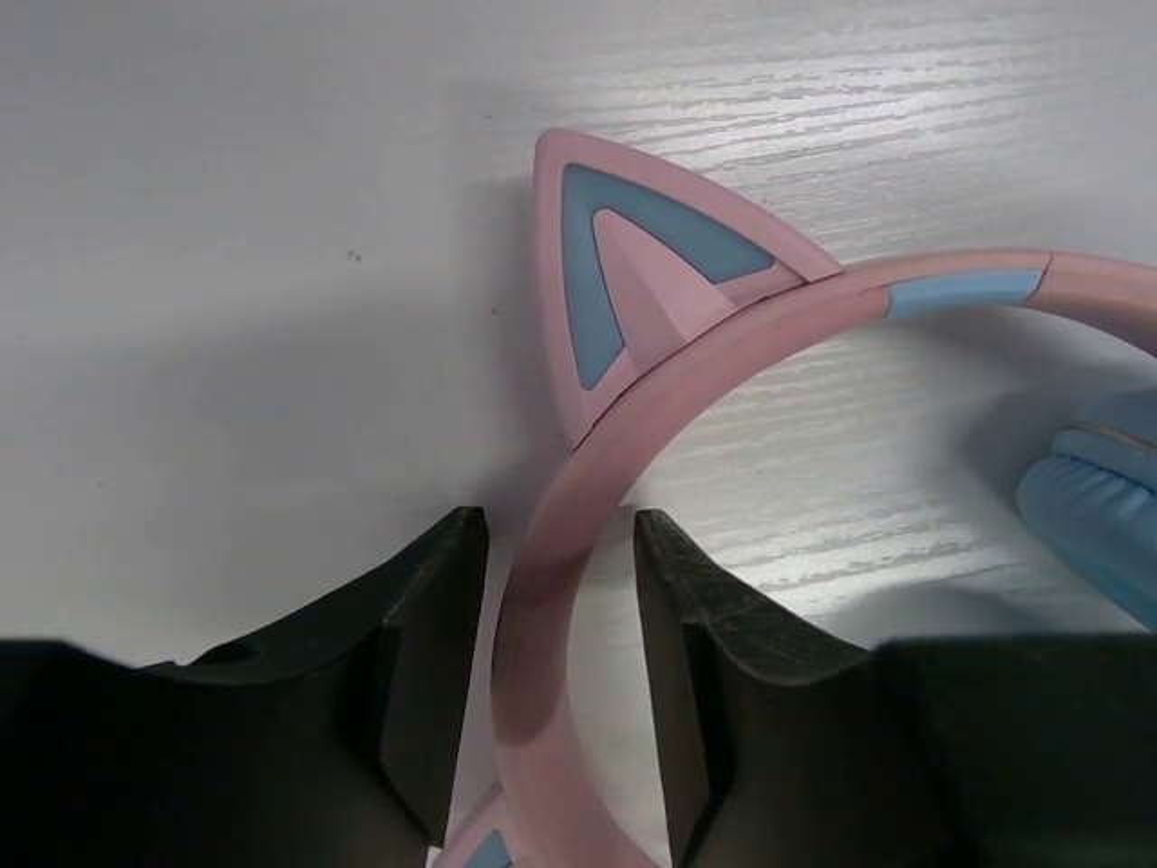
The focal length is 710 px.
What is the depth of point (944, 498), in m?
0.156
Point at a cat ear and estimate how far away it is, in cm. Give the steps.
Position in the image: (653, 252)
Endpoints: (559, 130), (695, 337)
Size in the image = sqrt((695 - 559)^2 + (337 - 130)^2) = 248 px
Actual size ≈ 3.9 cm
Depth = focal length * actual size / size in the image = 710 * 3.9 / 248 = 11.2 cm
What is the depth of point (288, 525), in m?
0.147
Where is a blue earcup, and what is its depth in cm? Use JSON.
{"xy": [1087, 498], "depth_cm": 12.1}
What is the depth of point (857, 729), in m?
0.037
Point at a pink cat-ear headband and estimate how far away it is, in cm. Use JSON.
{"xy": [677, 290], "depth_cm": 11.1}
